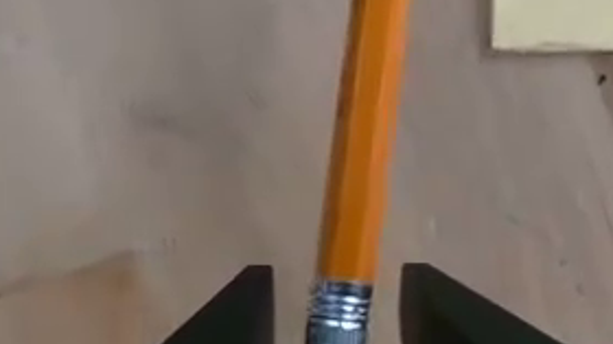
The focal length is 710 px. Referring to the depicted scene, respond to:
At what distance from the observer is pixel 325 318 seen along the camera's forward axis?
0.091 m

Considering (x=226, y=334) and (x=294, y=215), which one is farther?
(x=294, y=215)

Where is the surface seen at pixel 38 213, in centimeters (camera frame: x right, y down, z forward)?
(-5.0, 0.8, 13.0)

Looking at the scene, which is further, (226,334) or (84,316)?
(84,316)

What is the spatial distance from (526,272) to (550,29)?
41mm

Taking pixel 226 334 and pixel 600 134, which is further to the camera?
pixel 600 134

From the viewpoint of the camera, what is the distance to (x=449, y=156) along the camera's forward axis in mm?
125

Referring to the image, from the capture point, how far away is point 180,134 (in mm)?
128

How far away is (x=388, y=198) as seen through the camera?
126mm

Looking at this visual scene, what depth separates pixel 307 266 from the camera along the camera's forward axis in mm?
127

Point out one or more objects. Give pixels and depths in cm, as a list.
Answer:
- orange pencil (368, 51): 9.5 cm

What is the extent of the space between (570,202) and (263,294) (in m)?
0.060

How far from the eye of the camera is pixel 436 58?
0.125 m

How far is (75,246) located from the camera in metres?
0.130

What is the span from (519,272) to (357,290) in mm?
45

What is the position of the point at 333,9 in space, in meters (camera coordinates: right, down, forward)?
(0.005, -0.028, 0.126)

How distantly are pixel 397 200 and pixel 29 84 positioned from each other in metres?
0.070

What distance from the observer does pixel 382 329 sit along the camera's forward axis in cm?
12.6
